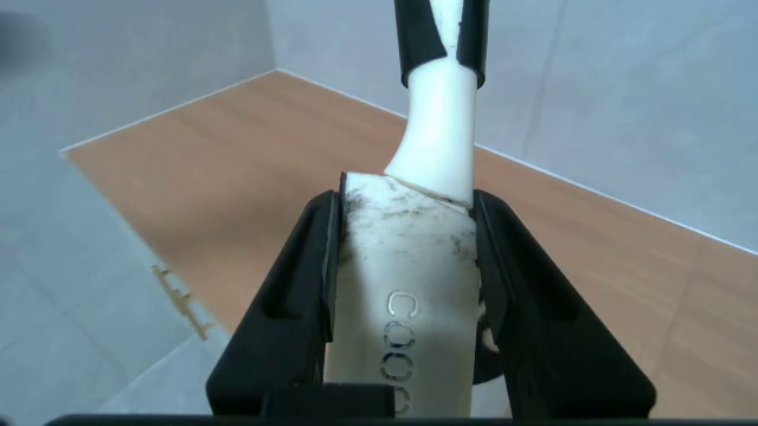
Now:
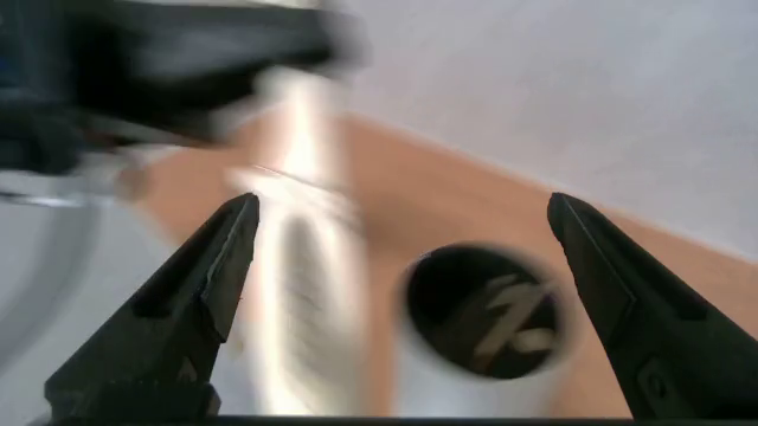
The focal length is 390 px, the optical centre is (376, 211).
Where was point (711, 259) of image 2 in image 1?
[716, 248]
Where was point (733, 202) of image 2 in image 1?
[747, 190]
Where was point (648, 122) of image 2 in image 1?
[665, 98]
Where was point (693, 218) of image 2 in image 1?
[702, 204]
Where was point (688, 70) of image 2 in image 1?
[717, 41]
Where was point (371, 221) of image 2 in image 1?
hidden
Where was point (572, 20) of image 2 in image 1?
out of view
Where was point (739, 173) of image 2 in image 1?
out of view
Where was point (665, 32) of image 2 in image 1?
out of view
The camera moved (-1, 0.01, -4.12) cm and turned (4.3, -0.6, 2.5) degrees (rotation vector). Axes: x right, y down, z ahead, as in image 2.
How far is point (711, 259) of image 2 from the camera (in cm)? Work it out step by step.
In image 1: (716, 248)
Lens distortion: small
With the camera's turn undone = (716, 248) rotated by (-4.3, 0.6, -2.5) degrees = (728, 263)
Disparity in x = 728 - 711 = 17 px
Pixels from centre = 728 - 376 = 352 px
Depth = (focal length * move right - pixels from centre * move ahead) / disparity = (390 * (-1) - 352 * (-4.12)) / 17 = (-390 - (-1450.24)) / 17 = 1060.24 / 17 = 62.4 cm
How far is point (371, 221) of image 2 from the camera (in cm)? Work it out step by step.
In image 1: hidden, so can't triangulate
Estimated depth ≈ 75.8 cm
